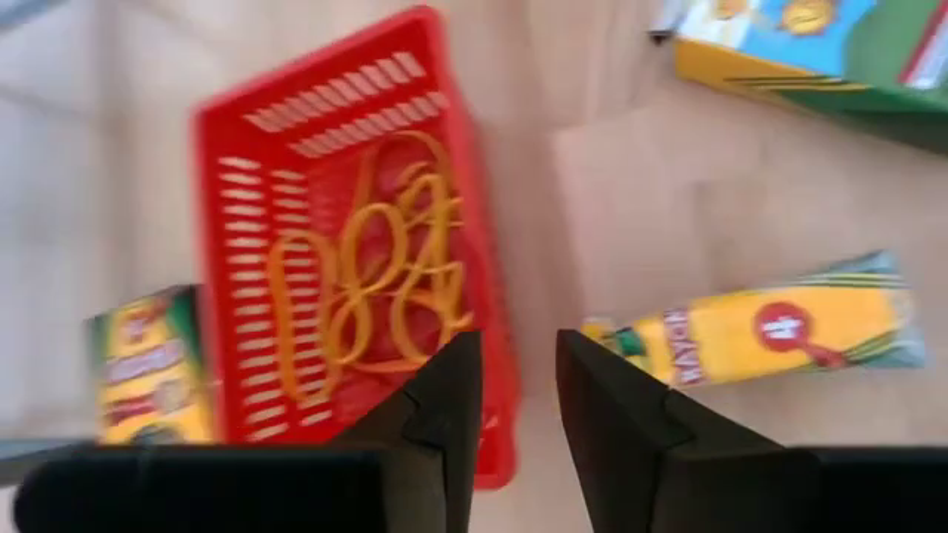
Query: Which half of the photo could you skip when looking for the part of the yellow Crayola crayon box located at column 827, row 320, right or left?
Result: Left.
Query: If the yellow Crayola crayon box located at column 827, row 320 were slid straight up to the top edge of the photo, would it still be in the right half?
Result: Yes.
